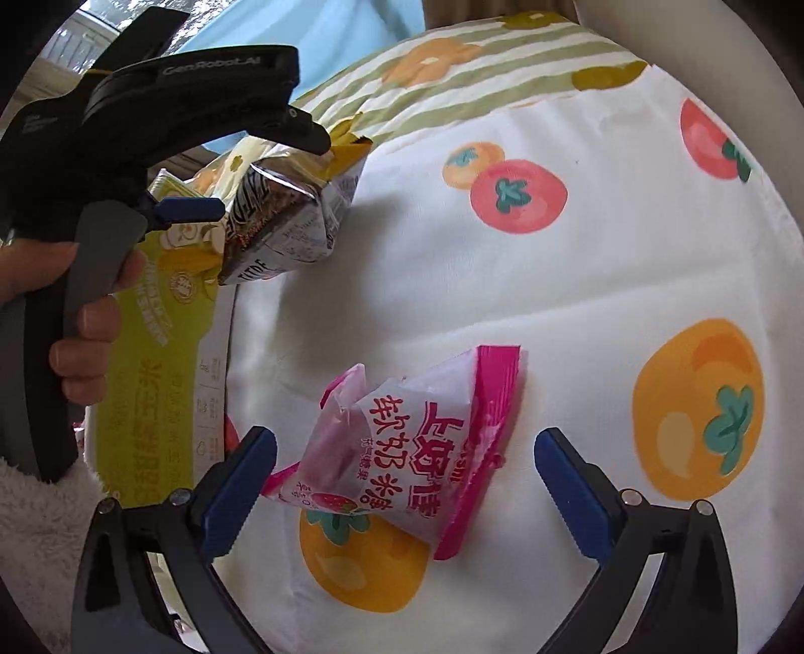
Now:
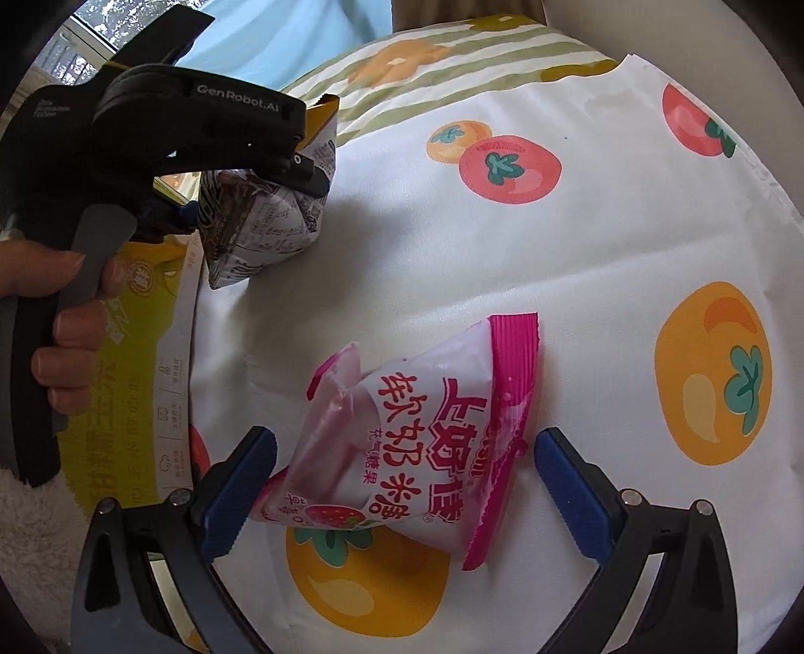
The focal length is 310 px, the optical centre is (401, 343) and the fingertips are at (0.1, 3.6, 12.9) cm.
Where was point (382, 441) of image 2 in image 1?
[373, 448]
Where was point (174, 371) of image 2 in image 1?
[213, 369]
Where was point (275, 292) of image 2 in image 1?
[303, 302]
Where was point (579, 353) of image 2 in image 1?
[559, 383]
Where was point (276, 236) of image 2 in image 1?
[303, 243]
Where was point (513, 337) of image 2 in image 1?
[496, 366]
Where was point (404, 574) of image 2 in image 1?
[392, 557]
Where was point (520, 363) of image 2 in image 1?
[499, 390]
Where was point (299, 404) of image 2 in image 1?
[318, 406]
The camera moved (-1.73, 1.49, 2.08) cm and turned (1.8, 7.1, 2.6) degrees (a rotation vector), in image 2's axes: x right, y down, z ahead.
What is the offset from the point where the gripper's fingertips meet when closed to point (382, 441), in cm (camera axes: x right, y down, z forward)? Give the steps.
Match in image 1: (373, 448)
Lens distortion: small
Without the rotation = (373, 448) rotated by (-1.8, -7.1, -2.6) degrees = (338, 463)
Parallax in x = 338 - 382 = -44 px
Pixels from centre = 338 - 401 = -63 px
Depth = (focal length * move right - pixels from centre * move ahead) / parallax = (310 * (-1.73) - (-63) * 2.08) / (-44) = (-536.3 - (-131.04)) / (-44) = -405.26 / (-44) = 9.2 cm
Right of the camera = (x - centre x) * depth / focal length = (382 - 401) * 9.2 / 310 = -0.6 cm
Down from the camera = (y - centre y) * depth / focal length = (441 - 343) * 9.2 / 310 = 2.9 cm
From the fingertips = (right, down, depth) - fingertips = (-0.6, 2.9, 9.2) - (0.1, 3.6, 12.9) = (-0.7, -0.7, -3.7) cm
Between the fingers? maybe
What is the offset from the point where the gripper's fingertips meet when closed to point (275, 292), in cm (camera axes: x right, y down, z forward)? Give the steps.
Match in image 1: (303, 302)
Lens distortion: too large to triangulate
Depth: about 18.3 cm
Right of the camera: about -8.0 cm
Down from the camera: about -3.2 cm
From the fingertips = (right, down, depth) - fingertips = (-8.0, -3.2, 18.3) - (0.1, 3.6, 12.9) = (-8.1, -6.8, 5.4) cm
Between the fingers? no
